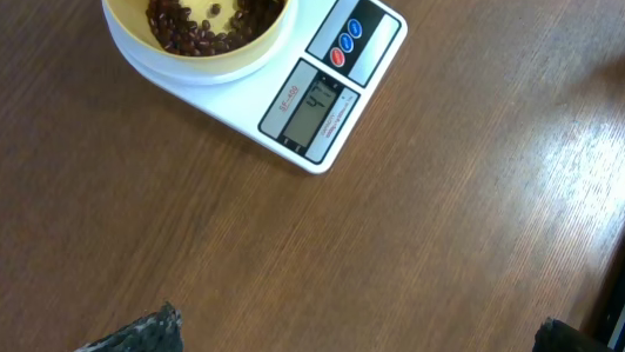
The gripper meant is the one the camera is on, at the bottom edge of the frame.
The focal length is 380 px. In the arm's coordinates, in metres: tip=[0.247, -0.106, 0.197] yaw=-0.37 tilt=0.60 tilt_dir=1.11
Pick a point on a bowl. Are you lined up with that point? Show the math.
Bowl: pixel (202, 65)
Where the gripper would land if lowered vertically: (346, 282)
Offset right in the picture ≈ -0.096 m
Offset up in the picture ≈ 0.141 m
Picture right, in the arm's axes = (cos(yaw), sin(yaw)) = (cos(-0.37), sin(-0.37)) = (0.932, -0.362)
Picture up, in the arm's axes = (-sin(yaw), cos(yaw)) = (0.362, 0.932)
Move = offset right * picture right + offset up * picture up = -0.096 * (0.932, -0.362) + 0.141 * (0.362, 0.932) = (-0.038, 0.166) m
Goal = tip + move = (0.247, -0.106) + (-0.038, 0.166) = (0.209, 0.060) m
Distance to move = sqrt((-0.038)^2 + 0.166^2) = 0.170 m
Lined up (within 0.02 m)? 0.170 >= 0.02, so no
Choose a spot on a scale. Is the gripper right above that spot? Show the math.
Scale: pixel (294, 106)
Where the gripper would land if lowered vertically: (346, 282)
Offset right in the picture ≈ -0.043 m
Offset up in the picture ≈ 0.136 m
Picture right, in the arm's axes = (cos(yaw), sin(yaw)) = (cos(-0.37), sin(-0.37)) = (0.932, -0.362)
Picture up, in the arm's axes = (-sin(yaw), cos(yaw)) = (0.362, 0.932)
Move = offset right * picture right + offset up * picture up = -0.043 * (0.932, -0.362) + 0.136 * (0.362, 0.932) = (0.009, 0.142) m
Goal = tip + move = (0.247, -0.106) + (0.009, 0.142) = (0.256, 0.036) m
Distance to move = sqrt(0.009^2 + 0.142^2) = 0.142 m
Lined up (within 0.02 m)? 0.142 >= 0.02, so no
